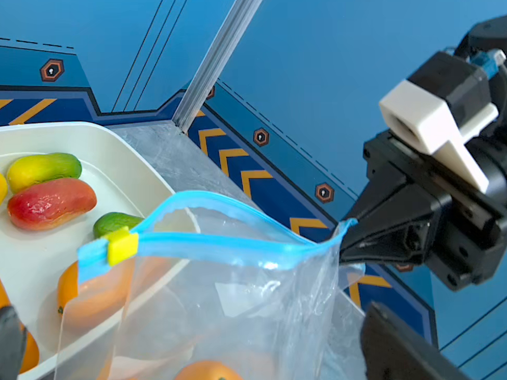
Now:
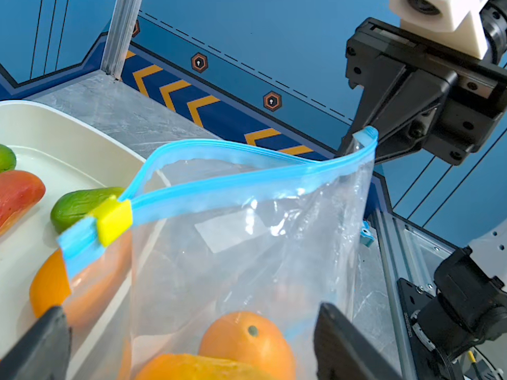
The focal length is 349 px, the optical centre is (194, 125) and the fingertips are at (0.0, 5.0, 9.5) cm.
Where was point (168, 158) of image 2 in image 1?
[180, 203]
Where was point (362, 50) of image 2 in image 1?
[374, 154]
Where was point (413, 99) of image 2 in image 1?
[405, 208]
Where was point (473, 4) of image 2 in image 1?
[453, 136]
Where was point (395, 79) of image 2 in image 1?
[394, 186]
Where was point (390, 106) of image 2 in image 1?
[382, 208]
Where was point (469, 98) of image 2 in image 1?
[465, 225]
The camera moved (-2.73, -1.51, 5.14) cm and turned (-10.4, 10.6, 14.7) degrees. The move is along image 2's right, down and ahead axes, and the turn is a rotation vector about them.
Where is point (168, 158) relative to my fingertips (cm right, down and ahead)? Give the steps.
In image 1: (180, 203)
Lens distortion: small
Corrected for the turn = (180, 203) rotated by (10.4, -10.6, -14.7) degrees = (128, 149)
Shift in x = 128 - 168 = -40 px
Pixels from centre = 128 - 194 = -66 px
Depth = (focal length * move right - pixels from centre * move ahead) / shift = (349 * (-2.73) - (-66) * 5.14) / (-40) = (-952.77 - (-339.24)) / (-40) = -613.53 / (-40) = 15.3 cm
Right of the camera = (x - centre x) * depth / focal length = (168 - 194) * 15.3 / 349 = -1.1 cm
Down from the camera = (y - centre y) * depth / focal length = (158 - 125) * 15.3 / 349 = 1.4 cm
From the fingertips = (right, down, depth) - fingertips = (-1.1, 1.4, 15.3) - (0.0, 5.0, 9.5) = (-1.1, -3.6, 5.8) cm
Between the fingers? no
